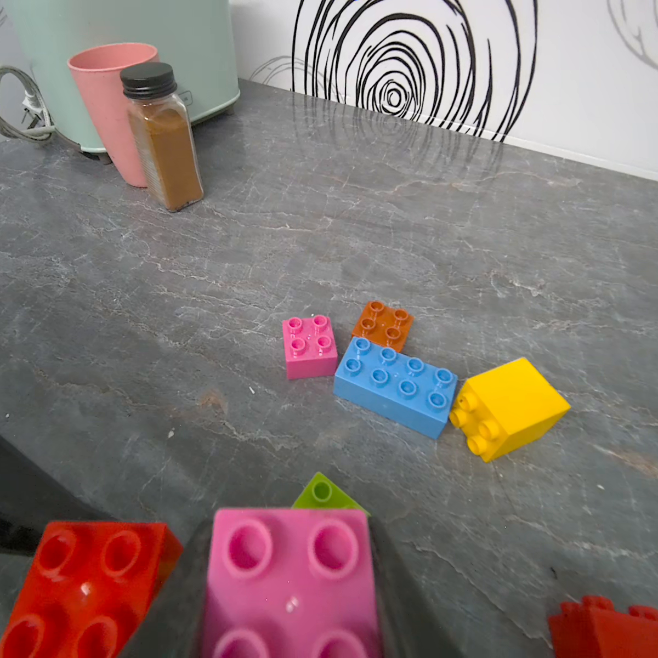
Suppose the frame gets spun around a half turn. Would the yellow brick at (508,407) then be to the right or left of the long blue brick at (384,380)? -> Left.
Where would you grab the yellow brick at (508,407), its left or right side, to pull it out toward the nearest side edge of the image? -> Right.
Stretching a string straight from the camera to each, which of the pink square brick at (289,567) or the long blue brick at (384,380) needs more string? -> The long blue brick.
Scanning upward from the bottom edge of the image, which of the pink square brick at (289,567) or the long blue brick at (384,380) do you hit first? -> The pink square brick.
